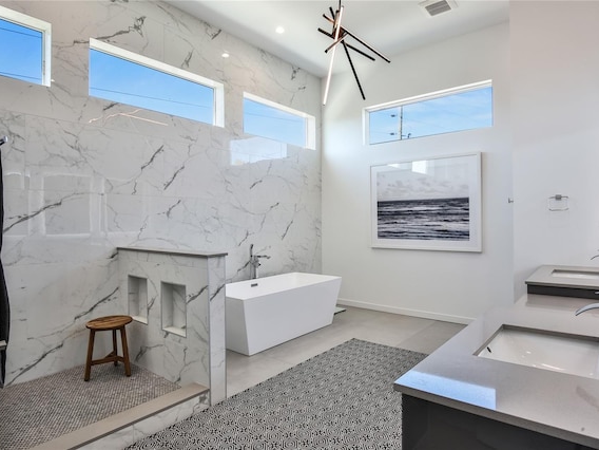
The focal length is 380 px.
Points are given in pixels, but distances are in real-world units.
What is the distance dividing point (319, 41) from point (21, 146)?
12.0 ft

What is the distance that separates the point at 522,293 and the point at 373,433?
2189 mm

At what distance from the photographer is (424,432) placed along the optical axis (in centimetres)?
108

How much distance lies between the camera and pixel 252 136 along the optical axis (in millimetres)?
5097

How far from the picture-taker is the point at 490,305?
473cm

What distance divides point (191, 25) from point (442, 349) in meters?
4.41

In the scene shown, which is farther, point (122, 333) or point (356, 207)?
point (356, 207)

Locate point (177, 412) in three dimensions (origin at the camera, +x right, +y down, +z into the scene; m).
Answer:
(-0.84, 1.28, 2.58)

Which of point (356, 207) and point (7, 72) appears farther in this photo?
point (356, 207)

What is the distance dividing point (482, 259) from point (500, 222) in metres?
0.51

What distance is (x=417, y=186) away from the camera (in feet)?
17.4

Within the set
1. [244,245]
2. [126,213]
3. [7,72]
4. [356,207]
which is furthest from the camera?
[356,207]

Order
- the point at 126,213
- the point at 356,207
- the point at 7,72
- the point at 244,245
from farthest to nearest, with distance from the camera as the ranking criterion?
the point at 356,207, the point at 244,245, the point at 126,213, the point at 7,72

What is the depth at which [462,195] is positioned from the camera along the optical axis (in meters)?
4.92

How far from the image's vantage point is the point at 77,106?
339 centimetres

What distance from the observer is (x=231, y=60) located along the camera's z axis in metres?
4.82

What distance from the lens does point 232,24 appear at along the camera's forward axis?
4562 mm

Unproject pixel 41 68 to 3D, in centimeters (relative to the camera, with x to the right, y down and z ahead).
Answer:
(-222, -135, 325)

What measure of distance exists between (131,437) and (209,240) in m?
2.47

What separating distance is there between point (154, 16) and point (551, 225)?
4523 millimetres

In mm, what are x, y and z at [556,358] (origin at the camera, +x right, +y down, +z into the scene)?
(1099, 571, 1613)

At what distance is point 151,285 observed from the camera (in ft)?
10.6
